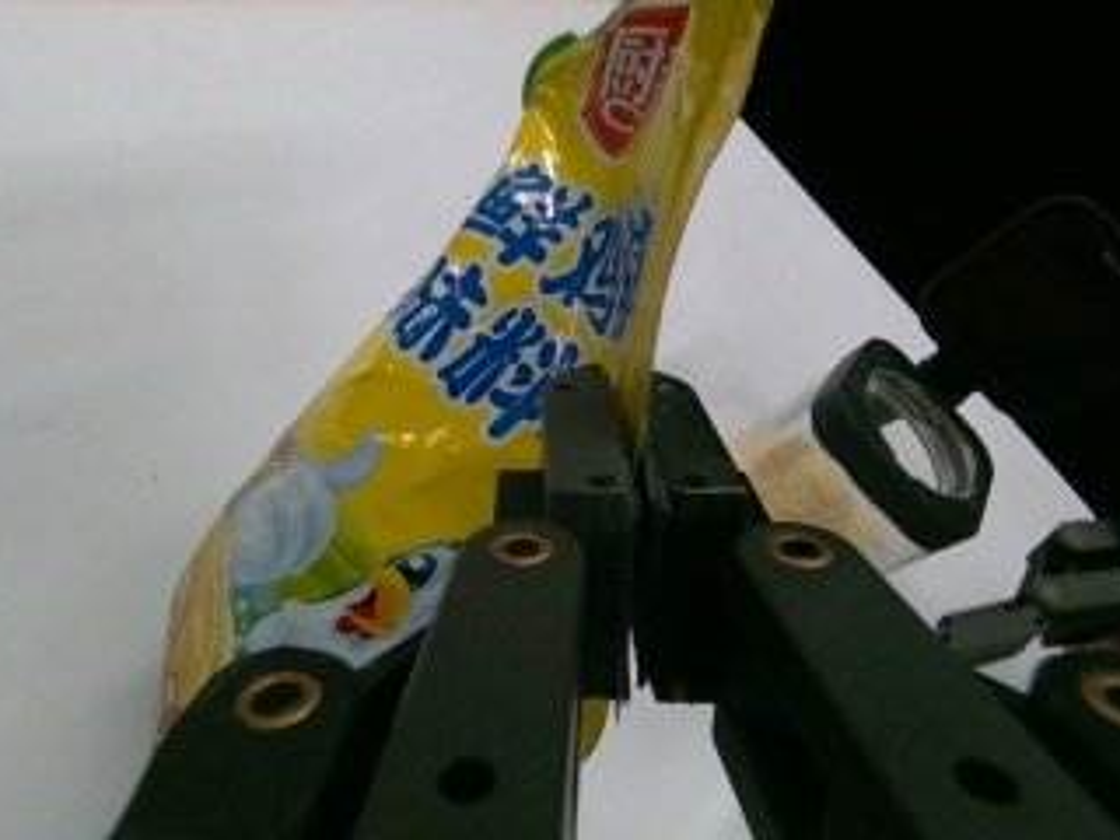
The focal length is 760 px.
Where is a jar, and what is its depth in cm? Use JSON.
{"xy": [887, 460], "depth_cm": 26.5}
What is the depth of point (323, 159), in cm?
31.7
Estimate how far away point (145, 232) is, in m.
0.254
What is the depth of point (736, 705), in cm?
8.0
